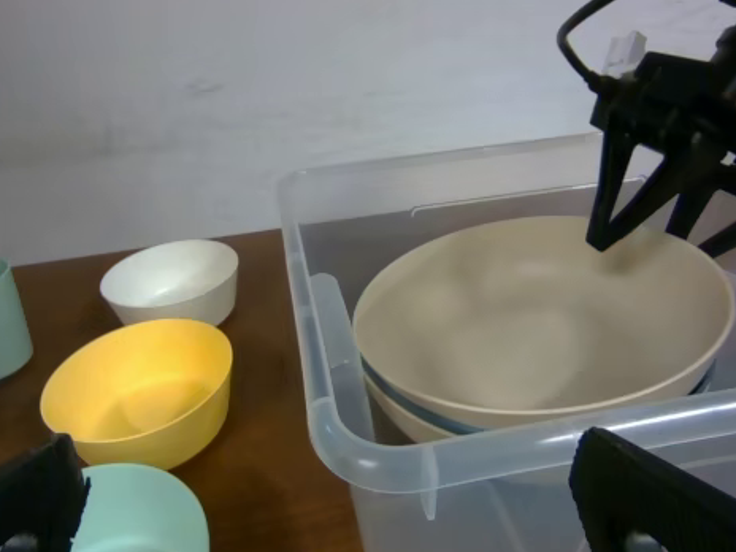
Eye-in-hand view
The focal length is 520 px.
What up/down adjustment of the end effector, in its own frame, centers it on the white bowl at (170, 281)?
15 cm down.

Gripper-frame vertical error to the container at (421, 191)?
4 cm down.

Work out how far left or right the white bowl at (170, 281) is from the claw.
16 cm to the left.

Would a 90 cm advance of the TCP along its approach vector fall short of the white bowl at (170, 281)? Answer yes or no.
No.

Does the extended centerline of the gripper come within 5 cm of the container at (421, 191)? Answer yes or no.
No.

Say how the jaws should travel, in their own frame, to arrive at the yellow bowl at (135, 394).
14 cm to the left, 17 cm down, 23 cm forward.

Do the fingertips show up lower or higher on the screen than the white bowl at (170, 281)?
Lower.

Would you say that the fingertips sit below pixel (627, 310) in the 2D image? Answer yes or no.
Yes.

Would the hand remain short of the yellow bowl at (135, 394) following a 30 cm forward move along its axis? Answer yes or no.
No.

